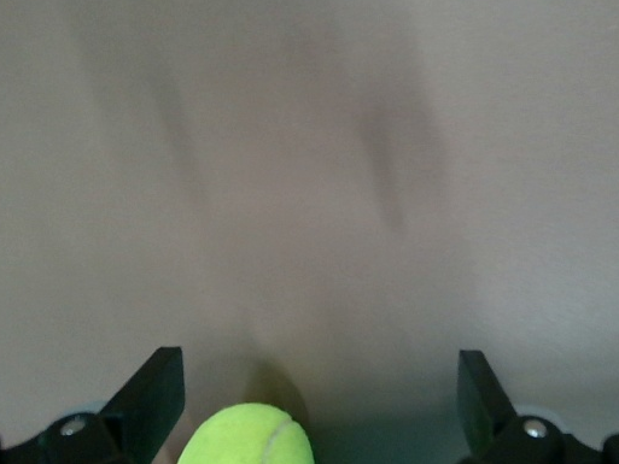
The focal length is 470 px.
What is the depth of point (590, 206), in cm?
20.6
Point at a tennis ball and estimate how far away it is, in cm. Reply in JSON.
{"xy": [245, 442], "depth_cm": 20.4}
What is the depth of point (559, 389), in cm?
22.5
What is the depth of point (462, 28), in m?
0.200
